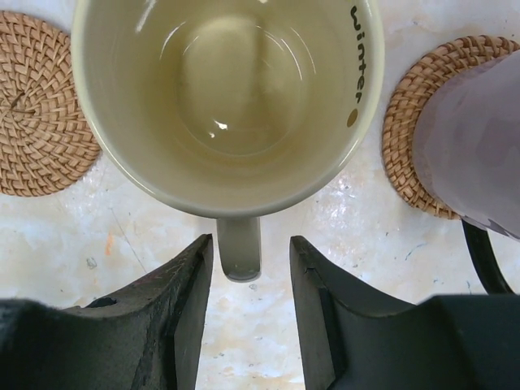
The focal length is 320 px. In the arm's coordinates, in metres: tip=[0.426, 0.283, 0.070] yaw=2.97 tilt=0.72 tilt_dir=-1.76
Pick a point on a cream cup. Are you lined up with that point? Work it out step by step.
Cream cup: pixel (227, 97)
Spot straight below the gripper: (251, 218)
Error right in the image ~ -0.013 m
Error up in the image ~ 0.069 m
Image right, in the arm's axes = (cos(yaw), sin(yaw)) = (cos(2.97), sin(2.97)) = (-0.985, 0.171)
Image up, in the arm's axes = (-sin(yaw), cos(yaw)) = (-0.171, -0.985)
Move = error right * image right + error up * image up = -0.013 * (-0.985, 0.171) + 0.069 * (-0.171, -0.985) = (0.001, -0.070) m
Goal = tip + move = (0.426, 0.283) + (0.001, -0.070) = (0.427, 0.213) m
Distance to move = sqrt(0.001**2 + (-0.070)**2) = 0.070 m
Lined up (within 0.02 m)? 0.070 >= 0.02, so no
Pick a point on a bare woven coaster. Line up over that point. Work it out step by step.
Bare woven coaster: pixel (37, 106)
Spot straight below the gripper: (251, 218)
Error right in the image ~ -0.119 m
Error up in the image ~ 0.065 m
Image right, in the arm's axes = (cos(yaw), sin(yaw)) = (cos(2.97), sin(2.97)) = (-0.985, 0.171)
Image up, in the arm's axes = (-sin(yaw), cos(yaw)) = (-0.171, -0.985)
Move = error right * image right + error up * image up = -0.119 * (-0.985, 0.171) + 0.065 * (-0.171, -0.985) = (0.106, -0.084) m
Goal = tip + move = (0.426, 0.283) + (0.106, -0.084) = (0.532, 0.199) m
Distance to move = sqrt(0.106**2 + (-0.084)**2) = 0.135 m
Already lined up (within 0.02 m)? 0.135 >= 0.02, so no
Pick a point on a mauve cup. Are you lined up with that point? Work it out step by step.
Mauve cup: pixel (479, 147)
Spot straight below the gripper: (251, 218)
Error right in the image ~ 0.091 m
Error up in the image ~ 0.044 m
Image right, in the arm's axes = (cos(yaw), sin(yaw)) = (cos(2.97), sin(2.97)) = (-0.985, 0.171)
Image up, in the arm's axes = (-sin(yaw), cos(yaw)) = (-0.171, -0.985)
Move = error right * image right + error up * image up = 0.091 * (-0.985, 0.171) + 0.044 * (-0.171, -0.985) = (-0.097, -0.028) m
Goal = tip + move = (0.426, 0.283) + (-0.097, -0.028) = (0.329, 0.255) m
Distance to move = sqrt((-0.097)**2 + (-0.028)**2) = 0.101 m
Lined up (within 0.02 m)? 0.101 >= 0.02, so no
